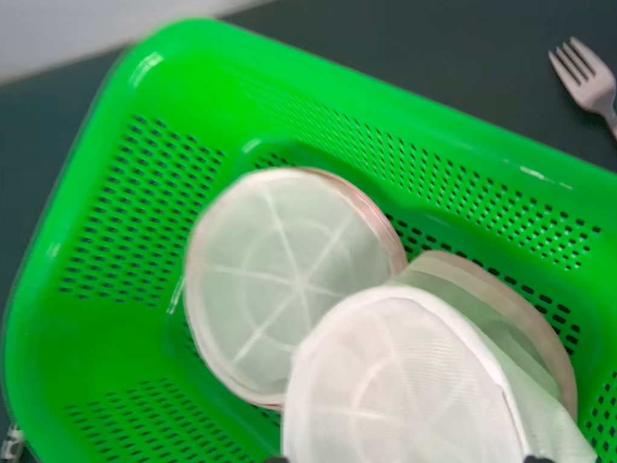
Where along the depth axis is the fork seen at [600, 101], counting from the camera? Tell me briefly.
22.3 centimetres, roughly.

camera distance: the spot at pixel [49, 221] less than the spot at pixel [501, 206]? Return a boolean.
false

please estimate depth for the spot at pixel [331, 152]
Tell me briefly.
About 28.5 centimetres from the camera.

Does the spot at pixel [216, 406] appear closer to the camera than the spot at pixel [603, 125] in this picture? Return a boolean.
false

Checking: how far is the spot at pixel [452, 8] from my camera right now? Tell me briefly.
30.1 centimetres or so.

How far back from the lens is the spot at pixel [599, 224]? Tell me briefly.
I'd say 15.4 centimetres.

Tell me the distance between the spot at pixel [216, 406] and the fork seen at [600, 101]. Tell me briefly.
approx 33.4 centimetres

